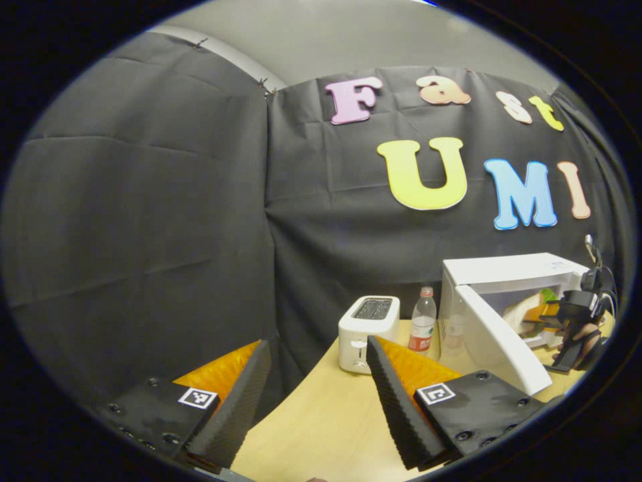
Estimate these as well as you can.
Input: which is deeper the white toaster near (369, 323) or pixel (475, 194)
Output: Of the white toaster near (369, 323) and pixel (475, 194), the one farther from the camera is pixel (475, 194).
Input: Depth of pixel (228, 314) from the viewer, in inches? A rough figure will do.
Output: Relative to the camera, pixel (228, 314) sits at a depth of 25 in.
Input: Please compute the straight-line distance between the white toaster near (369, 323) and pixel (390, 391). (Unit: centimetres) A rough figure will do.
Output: The segment joining the white toaster near (369, 323) and pixel (390, 391) has a length of 41 cm.
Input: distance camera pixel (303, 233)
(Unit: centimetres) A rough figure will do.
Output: From the viewpoint of this photo, pixel (303, 233) is 86 cm away.
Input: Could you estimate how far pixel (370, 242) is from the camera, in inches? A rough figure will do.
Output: Relative to the camera, pixel (370, 242) sits at a depth of 31 in.
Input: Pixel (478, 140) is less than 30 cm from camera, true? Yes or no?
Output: no
